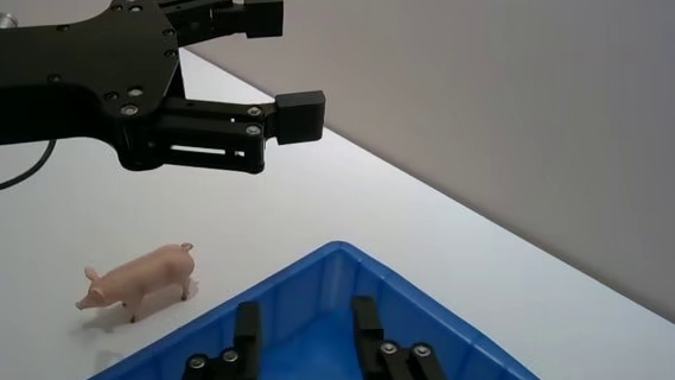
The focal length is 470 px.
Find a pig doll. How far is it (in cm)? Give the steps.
Position in the image: (142, 278)
Edges: (75, 304), (194, 270)
Size in pixels = sqrt((194 - 75)**2 + (304 - 270)**2) = 124 px
Actual size ~ 9.1 cm
Depth = focal length * actual size / size in pixels = 470 * 9.1 / 124 = 34.5 cm
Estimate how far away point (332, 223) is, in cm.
49.4
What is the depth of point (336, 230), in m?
0.484
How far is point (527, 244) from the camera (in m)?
0.486
